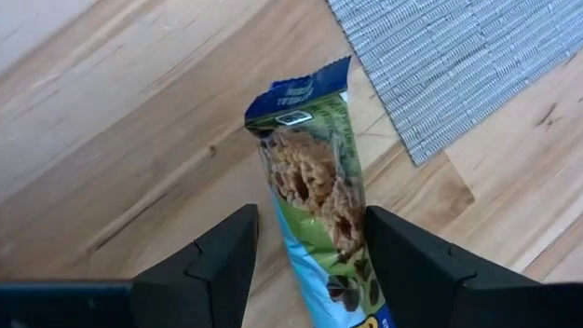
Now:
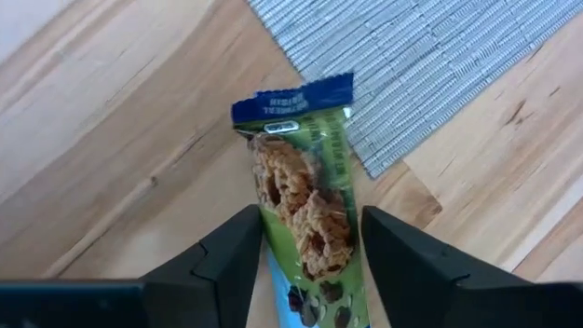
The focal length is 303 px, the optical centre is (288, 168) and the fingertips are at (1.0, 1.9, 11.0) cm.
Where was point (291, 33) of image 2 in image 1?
[356, 18]
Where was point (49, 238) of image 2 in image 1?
[106, 198]
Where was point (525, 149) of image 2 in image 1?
[552, 150]
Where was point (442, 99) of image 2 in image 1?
[484, 95]
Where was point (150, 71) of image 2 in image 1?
[217, 42]
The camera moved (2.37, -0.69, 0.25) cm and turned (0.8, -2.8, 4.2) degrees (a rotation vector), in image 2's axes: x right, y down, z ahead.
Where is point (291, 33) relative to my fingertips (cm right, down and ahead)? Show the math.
Same point in image 1: (356, 18)
Lens distortion: small
With the camera's turn undone = (356, 18) rotated by (-0.8, 2.8, -4.2) degrees = (360, 16)
Parallax in x = 360 - 291 = 69 px
Pixels from centre = 360 - 288 = 72 px
Depth = (focal length × move right - pixels from centre × move ahead) / parallax = (303 × 2.37 - 72 × 0.25) / 69 = (718.11 - 18) / 69 = 700.11 / 69 = 10.1 cm
Right of the camera = (x - centre x) × depth / focal length = (291 - 288) × 10.1 / 303 = 0.1 cm
Down from the camera = (y - centre y) × depth / focal length = (33 - 168) × 10.1 / 303 = -4.5 cm
Offset = (right, down, depth) - fingertips = (0.1, -4.5, 10.1) - (1.0, 1.9, 11.0) = (-0.9, -6.4, -0.9) cm
Between the fingers? no
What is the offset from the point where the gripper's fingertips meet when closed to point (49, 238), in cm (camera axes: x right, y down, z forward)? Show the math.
Same point in image 1: (106, 198)
Lens distortion: small
With the camera's turn undone = (106, 198) rotated by (-0.8, 2.8, -4.2) degrees = (128, 214)
Parallax in x = 128 - 49 = 79 px
Pixels from centre = 128 - 288 = -160 px
Depth = (focal length × move right - pixels from centre × move ahead) / parallax = (303 × 2.37 - (-160) × 0.25) / 79 = (718.11 - (-40)) / 79 = 758.11 / 79 = 9.6 cm
Right of the camera = (x - centre x) × depth / focal length = (49 - 288) × 9.6 / 303 = -7.6 cm
Down from the camera = (y - centre y) × depth / focal length = (238 - 168) × 9.6 / 303 = 2.2 cm
Offset = (right, down, depth) - fingertips = (-7.6, 2.2, 9.6) - (1.0, 1.9, 11.0) = (-8.6, 0.3, -1.4) cm
Between the fingers? no
